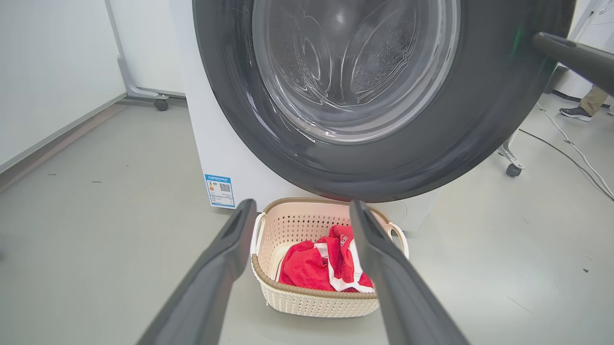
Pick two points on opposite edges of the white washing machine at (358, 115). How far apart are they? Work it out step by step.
Physical size ≈ 56.2 cm
Edge pixels: (190, 115), (525, 115)
Size in pixels = 525 - 190 = 335 px
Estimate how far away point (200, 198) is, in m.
0.732
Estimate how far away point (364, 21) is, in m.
0.393
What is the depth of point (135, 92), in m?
1.152
